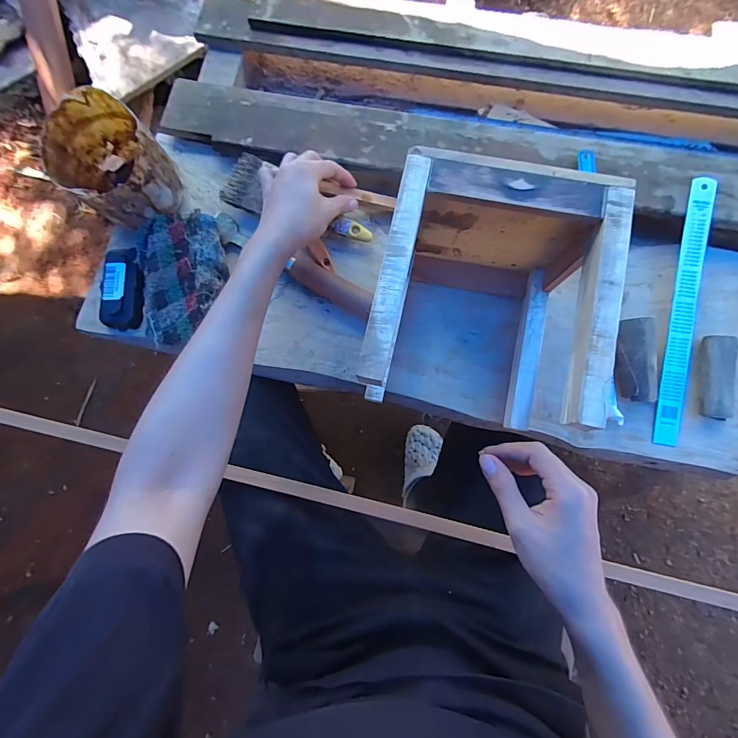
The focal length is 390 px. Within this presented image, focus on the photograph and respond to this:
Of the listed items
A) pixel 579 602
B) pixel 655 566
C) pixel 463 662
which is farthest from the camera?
pixel 655 566

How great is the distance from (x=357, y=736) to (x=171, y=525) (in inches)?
8.13

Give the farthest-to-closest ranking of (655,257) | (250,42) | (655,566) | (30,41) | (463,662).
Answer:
(30,41) > (655,566) > (250,42) > (655,257) > (463,662)

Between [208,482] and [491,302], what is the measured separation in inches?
15.17

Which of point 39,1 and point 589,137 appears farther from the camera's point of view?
point 39,1

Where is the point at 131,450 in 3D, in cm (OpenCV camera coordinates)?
(-18.9, 6.4, 30.8)

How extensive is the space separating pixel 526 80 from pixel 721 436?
523mm

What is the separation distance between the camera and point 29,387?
124.9 centimetres

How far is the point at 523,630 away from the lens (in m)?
0.412

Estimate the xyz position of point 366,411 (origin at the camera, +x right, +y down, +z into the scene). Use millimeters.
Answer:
(-7, 123, 1130)

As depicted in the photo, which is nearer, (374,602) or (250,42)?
(374,602)

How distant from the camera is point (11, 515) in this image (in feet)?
3.716

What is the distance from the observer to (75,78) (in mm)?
1187

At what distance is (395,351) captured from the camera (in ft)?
1.620

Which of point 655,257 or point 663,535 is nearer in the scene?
point 655,257

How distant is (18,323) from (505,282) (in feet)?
4.945

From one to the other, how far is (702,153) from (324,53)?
52.7cm

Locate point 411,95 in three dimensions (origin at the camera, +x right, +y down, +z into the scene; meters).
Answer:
(0.065, -0.418, 0.594)

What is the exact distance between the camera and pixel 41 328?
1.257 metres

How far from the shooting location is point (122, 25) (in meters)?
1.104

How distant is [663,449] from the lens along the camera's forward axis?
1.537ft

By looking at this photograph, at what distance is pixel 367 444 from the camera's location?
112.9cm

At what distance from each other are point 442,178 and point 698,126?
1.681ft
